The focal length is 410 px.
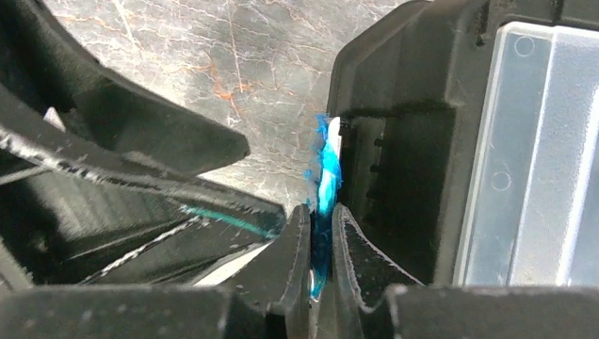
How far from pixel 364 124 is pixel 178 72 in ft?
0.639

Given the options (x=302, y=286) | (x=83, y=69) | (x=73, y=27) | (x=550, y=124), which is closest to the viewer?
(x=302, y=286)

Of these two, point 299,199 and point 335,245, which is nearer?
point 335,245

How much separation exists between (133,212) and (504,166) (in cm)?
12.1

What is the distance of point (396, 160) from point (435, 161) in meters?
0.031

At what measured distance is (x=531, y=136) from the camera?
125mm

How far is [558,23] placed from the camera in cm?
12.2

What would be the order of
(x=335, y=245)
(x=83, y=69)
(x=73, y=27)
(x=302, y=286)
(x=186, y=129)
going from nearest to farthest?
(x=302, y=286), (x=335, y=245), (x=83, y=69), (x=186, y=129), (x=73, y=27)

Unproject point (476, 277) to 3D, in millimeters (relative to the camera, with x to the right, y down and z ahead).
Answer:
(58, 35, 130)

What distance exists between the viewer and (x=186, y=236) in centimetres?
14.5

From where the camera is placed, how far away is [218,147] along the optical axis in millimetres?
216

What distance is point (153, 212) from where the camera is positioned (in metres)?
0.138

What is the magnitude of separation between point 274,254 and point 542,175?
3.60 inches

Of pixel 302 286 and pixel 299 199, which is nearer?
pixel 302 286

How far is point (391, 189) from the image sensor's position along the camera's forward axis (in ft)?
0.556

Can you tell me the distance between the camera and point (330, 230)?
13.7 centimetres

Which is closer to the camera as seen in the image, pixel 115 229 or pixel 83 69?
pixel 115 229

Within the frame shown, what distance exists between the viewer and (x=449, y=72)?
0.127m

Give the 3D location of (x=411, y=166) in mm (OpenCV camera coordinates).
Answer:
(43, -1, 152)

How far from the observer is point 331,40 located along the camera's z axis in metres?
0.325

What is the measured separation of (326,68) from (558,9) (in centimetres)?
21.6

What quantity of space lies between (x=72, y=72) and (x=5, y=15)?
29mm

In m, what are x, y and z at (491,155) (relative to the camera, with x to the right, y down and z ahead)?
(0.062, -0.004, 0.126)
